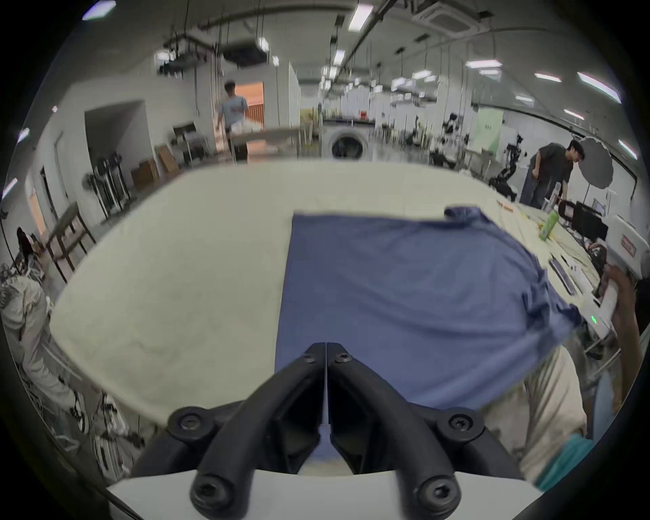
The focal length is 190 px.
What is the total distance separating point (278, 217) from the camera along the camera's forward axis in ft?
1.434

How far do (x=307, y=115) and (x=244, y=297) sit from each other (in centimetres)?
793.3

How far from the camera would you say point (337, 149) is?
6.283 ft

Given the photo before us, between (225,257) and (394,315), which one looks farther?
(225,257)

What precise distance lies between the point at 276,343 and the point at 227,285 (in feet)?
0.417

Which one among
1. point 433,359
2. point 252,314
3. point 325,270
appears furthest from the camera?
point 325,270

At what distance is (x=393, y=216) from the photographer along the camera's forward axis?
0.461 meters

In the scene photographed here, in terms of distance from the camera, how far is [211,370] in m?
0.175

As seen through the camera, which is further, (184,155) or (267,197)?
(184,155)

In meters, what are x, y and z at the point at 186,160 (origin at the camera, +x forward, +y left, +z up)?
(4.121, 4.035, 2.912)

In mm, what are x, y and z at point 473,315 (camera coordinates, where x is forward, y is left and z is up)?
(238, -236, -88)

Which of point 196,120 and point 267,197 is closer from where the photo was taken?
point 267,197

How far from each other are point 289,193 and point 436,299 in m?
0.487

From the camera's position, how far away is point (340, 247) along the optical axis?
1.174ft

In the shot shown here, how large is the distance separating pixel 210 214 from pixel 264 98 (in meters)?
6.921

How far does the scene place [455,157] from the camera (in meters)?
3.912

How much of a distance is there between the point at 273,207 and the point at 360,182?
0.348 metres

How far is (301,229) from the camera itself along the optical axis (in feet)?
1.301

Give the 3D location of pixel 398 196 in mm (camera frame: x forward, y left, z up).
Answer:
(570, -238, 205)

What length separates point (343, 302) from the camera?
263 mm

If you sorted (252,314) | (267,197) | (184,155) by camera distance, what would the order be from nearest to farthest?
(252,314) < (267,197) < (184,155)

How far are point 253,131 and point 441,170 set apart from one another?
5.960 feet

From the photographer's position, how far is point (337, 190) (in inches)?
22.98
